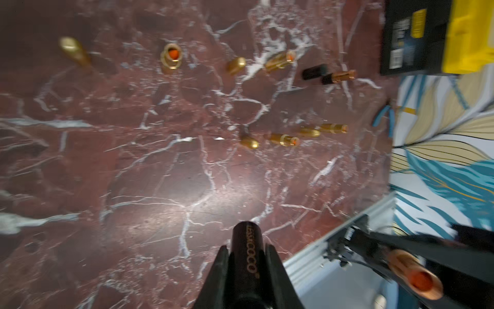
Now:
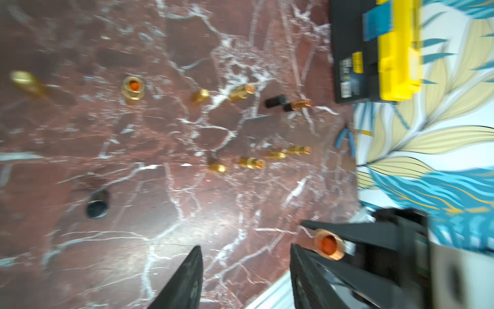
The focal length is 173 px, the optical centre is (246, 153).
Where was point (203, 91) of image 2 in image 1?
[240, 60]
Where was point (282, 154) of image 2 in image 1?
[316, 132]
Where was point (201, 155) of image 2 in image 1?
[234, 130]
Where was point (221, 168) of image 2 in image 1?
[254, 144]
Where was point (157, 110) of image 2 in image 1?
[192, 80]
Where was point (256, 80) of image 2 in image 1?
[295, 47]
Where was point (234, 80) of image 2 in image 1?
[270, 47]
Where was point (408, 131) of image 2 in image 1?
[466, 112]
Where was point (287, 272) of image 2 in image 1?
[308, 246]
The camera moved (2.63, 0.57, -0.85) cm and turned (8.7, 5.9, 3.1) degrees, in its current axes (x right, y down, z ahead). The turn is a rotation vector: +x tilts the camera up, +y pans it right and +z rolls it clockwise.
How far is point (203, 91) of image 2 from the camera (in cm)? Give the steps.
Match in image 1: (240, 60)
Lens distortion: small, but non-square pixels can throw off triangulation
Depth ≈ 26.6 cm
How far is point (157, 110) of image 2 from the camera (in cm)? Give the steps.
Match in image 1: (192, 80)
Lens distortion: small
With the camera's turn undone = (192, 80) rotated by (-8.7, -5.9, -3.1) degrees = (172, 111)
Shift in x = 172 − 157 = 15 px
Pixels from centre = 172 − 246 = -74 px
Depth = (focal length × move right − pixels from centre × move ahead) ÷ shift = (173 × 2.63 − (-74) × (-0.85)) ÷ 15 = (454.99 − 62.9) ÷ 15 = 392.09 ÷ 15 = 26.1 cm
